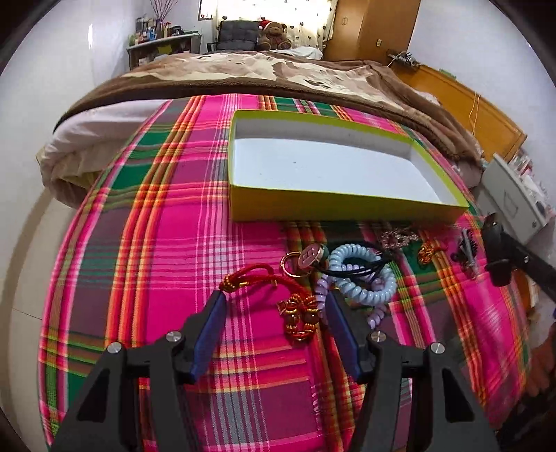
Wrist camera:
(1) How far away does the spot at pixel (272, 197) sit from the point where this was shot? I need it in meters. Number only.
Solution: 0.142
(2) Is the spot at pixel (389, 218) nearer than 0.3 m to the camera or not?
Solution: yes
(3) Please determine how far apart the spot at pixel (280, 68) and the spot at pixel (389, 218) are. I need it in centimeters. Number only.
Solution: 113.0
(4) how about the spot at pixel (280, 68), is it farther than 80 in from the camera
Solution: no
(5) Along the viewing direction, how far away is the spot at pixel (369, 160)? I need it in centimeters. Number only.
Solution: 24.7
